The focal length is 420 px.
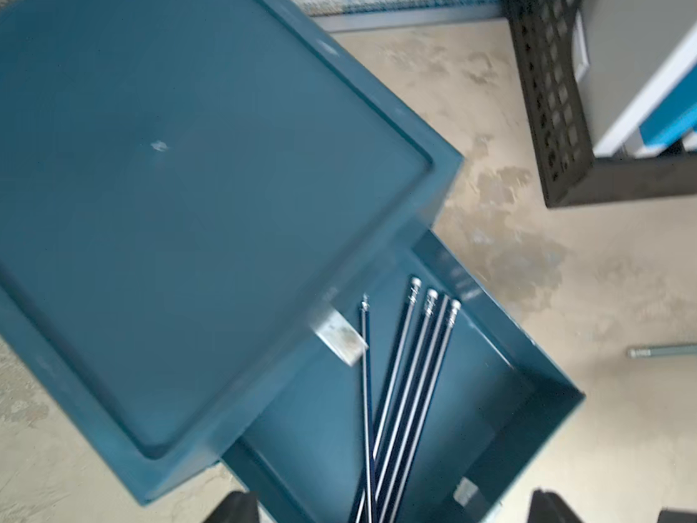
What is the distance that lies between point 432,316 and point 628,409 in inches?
8.46

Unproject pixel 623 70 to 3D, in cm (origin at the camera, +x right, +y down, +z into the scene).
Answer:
(19.5, -12.7, 27.9)

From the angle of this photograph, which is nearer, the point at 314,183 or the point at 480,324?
the point at 314,183

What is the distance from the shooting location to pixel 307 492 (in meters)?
0.298

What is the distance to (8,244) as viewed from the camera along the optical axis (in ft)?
0.611

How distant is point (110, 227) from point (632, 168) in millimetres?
370

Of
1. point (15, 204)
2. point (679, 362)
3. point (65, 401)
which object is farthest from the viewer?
point (679, 362)

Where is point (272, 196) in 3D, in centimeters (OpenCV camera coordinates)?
(-3.1, -2.6, 18.5)

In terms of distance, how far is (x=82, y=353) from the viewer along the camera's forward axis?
0.174 meters

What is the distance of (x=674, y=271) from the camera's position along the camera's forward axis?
0.381 m

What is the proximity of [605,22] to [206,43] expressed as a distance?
0.937ft

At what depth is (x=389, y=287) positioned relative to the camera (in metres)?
0.325

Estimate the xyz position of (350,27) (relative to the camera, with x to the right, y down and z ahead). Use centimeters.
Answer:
(0.6, -23.6, 46.7)

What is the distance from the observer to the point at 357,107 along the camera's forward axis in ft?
0.632

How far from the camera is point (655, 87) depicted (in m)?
0.249

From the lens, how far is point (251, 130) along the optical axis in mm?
194

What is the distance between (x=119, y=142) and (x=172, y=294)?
6.9 cm

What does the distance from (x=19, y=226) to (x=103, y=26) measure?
0.306ft

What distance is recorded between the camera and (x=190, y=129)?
0.196 metres

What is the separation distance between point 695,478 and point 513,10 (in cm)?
47.4

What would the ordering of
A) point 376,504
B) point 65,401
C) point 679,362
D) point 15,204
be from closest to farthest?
point 65,401 < point 15,204 < point 376,504 < point 679,362

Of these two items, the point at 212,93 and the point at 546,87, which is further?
the point at 546,87
